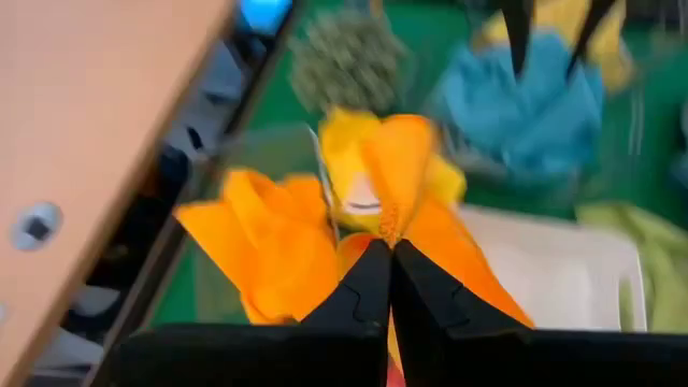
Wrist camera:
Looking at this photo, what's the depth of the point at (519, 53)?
The depth is 31.2 centimeters.
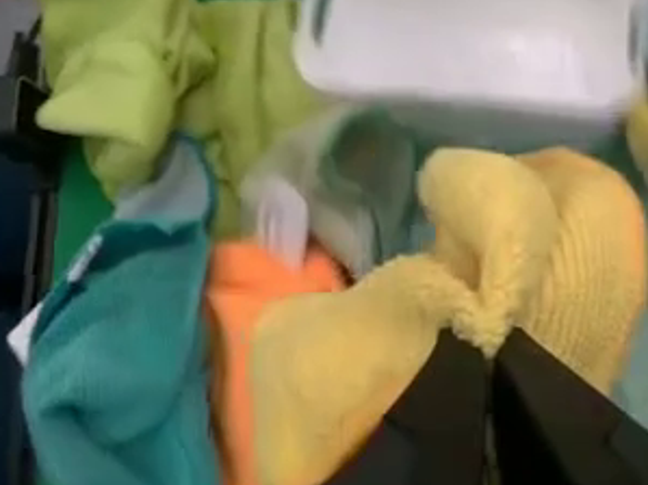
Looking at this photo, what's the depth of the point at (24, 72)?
The depth is 51.2 centimeters.
